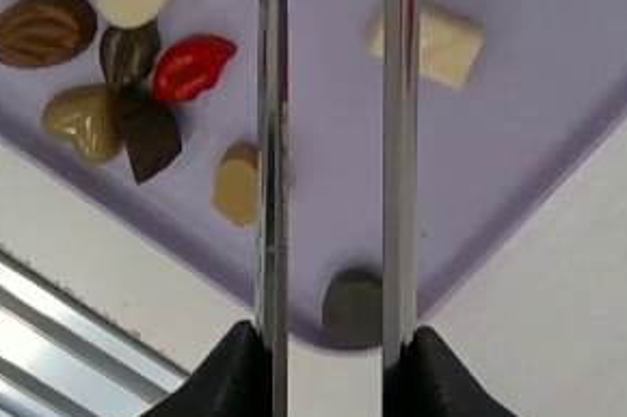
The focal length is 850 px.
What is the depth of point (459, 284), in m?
0.315
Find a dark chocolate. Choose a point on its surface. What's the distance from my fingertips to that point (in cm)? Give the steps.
Where the fingertips would meet: pixel (335, 339), depth ≈ 14.9 cm
Dark chocolate: pixel (351, 314), depth ≈ 31.9 cm
Forward = object depth - fingertip depth = 31.9 - 14.9 = 17.0 cm
Right of the fingertips ≈ 0.3 cm
Down from the fingertips ≈ 1.1 cm
Straight-line distance = √(forward² + right² + down²) = √(17.0² + 0.3² + 1.1²) = 17.0 cm
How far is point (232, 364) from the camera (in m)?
0.122
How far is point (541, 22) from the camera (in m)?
0.285
